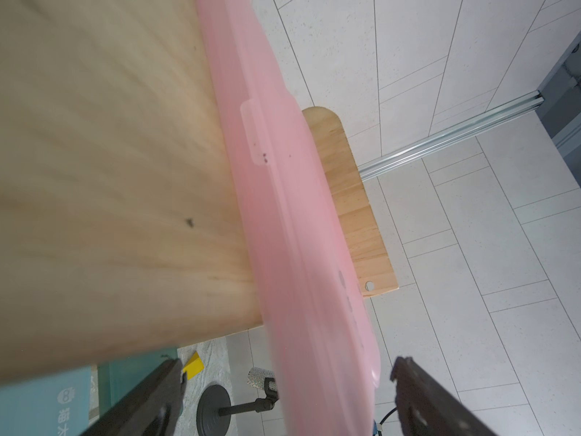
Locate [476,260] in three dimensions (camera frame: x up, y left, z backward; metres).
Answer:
(-0.096, -0.443, -0.576)

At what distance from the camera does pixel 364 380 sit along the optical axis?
107 mm

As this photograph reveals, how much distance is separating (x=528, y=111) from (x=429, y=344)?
56.1 centimetres

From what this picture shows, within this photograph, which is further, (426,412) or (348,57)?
(348,57)

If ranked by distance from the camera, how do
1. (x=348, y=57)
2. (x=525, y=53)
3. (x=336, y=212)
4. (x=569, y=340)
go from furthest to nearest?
(x=569, y=340) → (x=525, y=53) → (x=348, y=57) → (x=336, y=212)

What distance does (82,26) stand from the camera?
0.182 ft

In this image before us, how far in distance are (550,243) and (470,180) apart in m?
0.20

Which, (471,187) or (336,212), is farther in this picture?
(471,187)

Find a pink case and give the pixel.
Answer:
(302, 264)

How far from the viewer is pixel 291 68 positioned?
37.8 cm

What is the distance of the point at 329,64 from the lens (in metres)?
0.39

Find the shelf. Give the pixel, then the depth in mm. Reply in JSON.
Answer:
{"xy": [64, 150], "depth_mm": 43}

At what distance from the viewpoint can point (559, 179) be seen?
54.9cm

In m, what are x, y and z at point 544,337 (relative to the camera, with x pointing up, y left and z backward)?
(-0.237, -0.539, -0.504)

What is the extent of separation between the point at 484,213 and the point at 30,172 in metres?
0.75

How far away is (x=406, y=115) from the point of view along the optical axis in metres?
0.53

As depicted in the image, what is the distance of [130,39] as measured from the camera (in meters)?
0.07

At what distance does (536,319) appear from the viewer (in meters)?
0.52

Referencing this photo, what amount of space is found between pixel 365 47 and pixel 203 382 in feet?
2.32
